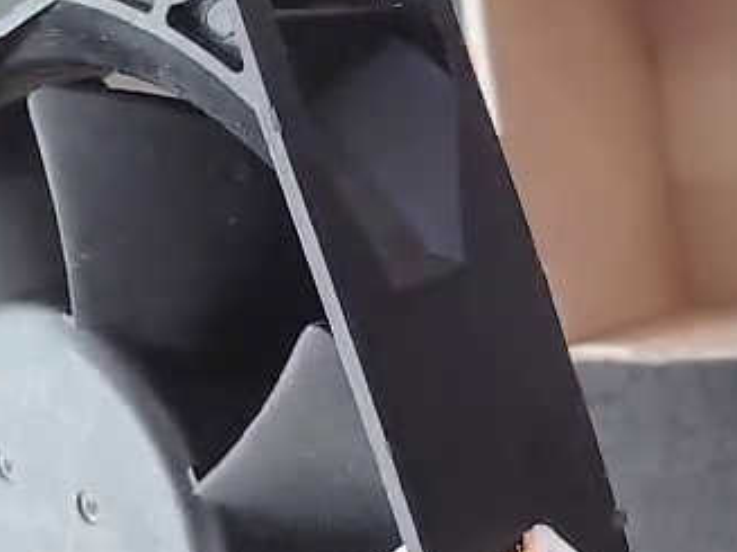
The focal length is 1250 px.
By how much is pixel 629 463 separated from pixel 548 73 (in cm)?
13.8

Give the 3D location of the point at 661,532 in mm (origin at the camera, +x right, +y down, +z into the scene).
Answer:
(93, 82, 385)

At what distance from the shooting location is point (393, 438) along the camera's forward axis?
0.142 metres

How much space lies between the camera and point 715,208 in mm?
361

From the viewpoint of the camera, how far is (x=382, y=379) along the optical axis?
0.471 ft

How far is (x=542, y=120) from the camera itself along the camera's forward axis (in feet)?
1.041

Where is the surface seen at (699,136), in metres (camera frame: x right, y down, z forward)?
(0.098, -0.043, 0.361)

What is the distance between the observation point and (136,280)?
182 mm

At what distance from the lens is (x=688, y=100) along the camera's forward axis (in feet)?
1.190

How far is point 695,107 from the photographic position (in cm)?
36.2

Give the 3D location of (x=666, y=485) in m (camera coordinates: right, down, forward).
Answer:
(0.094, 0.066, 0.382)

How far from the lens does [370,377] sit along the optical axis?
0.466ft

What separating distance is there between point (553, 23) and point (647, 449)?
14.3 centimetres

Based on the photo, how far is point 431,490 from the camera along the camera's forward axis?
145 millimetres
